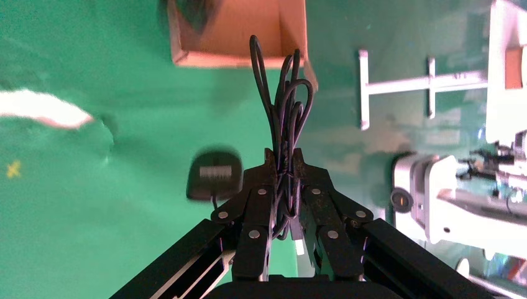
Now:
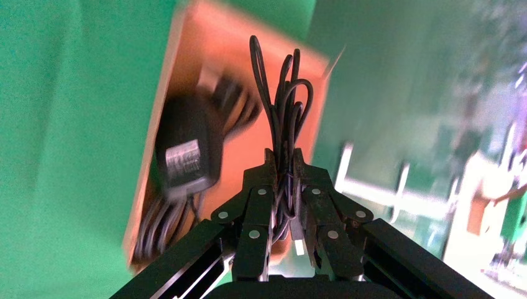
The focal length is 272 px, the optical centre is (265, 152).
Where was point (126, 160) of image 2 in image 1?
[154, 22]
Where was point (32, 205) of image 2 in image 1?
[101, 57]
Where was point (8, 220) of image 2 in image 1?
[90, 67]
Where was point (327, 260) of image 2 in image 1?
on the gripper
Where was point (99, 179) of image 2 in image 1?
[139, 37]
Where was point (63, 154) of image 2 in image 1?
[110, 17]
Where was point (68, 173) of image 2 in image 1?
[117, 32]
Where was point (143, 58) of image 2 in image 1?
out of view
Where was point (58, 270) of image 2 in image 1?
[132, 107]
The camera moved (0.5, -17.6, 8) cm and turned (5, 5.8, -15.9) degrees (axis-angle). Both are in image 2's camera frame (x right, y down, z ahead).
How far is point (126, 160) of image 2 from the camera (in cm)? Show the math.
In image 1: (154, 22)
Lens distortion: small
Corrected for the turn = (154, 22) rotated by (-5, -5.8, 15.9) degrees = (164, 17)
Shift in y = 17 - 160 = -143 px
Pixels from centre = 17 - 152 = -135 px
Depth = (focal length * move down - pixels from centre * move ahead) / shift = (272 * (-17.6) - (-135) * 8) / (-143) = (-4787.2 - (-1080)) / (-143) = -3707.2 / (-143) = 25.9 cm
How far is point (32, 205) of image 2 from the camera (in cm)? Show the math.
In image 1: (101, 57)
Lens distortion: small
Corrected for the turn = (101, 57) rotated by (-5, -5.8, 15.9) degrees = (99, 32)
Shift in y = 32 - 205 = -173 px
Pixels from centre = 32 - 152 = -120 px
Depth = (focal length * move down - pixels from centre * move ahead) / shift = (272 * (-17.6) - (-120) * 8) / (-173) = (-4787.2 - (-960)) / (-173) = -3827.2 / (-173) = 22.1 cm
